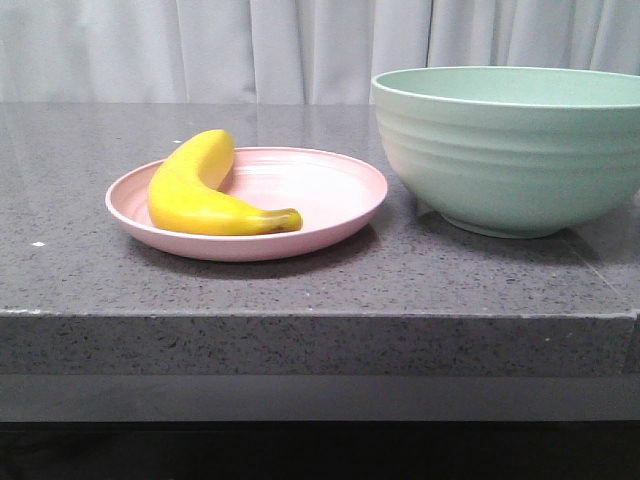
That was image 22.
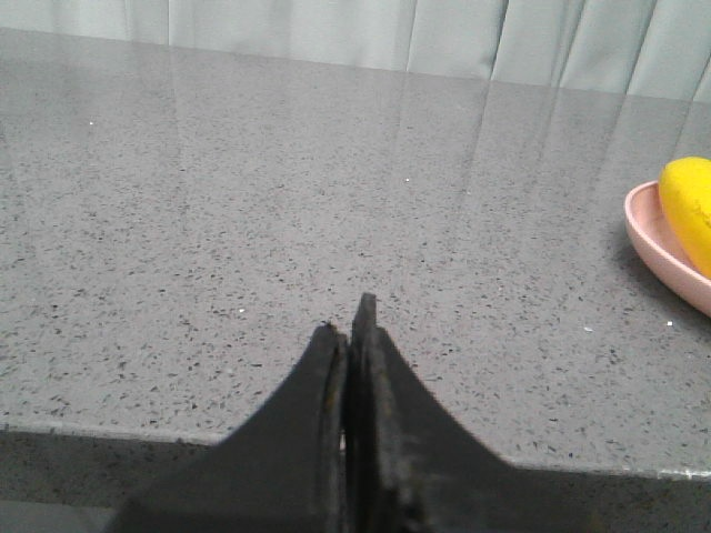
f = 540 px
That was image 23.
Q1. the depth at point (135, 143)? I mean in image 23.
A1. Roughly 16.2 inches.

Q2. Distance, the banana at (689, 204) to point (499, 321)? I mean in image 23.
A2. Roughly 5.5 inches.

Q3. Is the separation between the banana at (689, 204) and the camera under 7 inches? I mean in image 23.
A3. No.

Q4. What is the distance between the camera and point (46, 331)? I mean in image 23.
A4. Roughly 8.6 inches.

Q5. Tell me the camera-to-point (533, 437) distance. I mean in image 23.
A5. Roughly 7.7 inches.

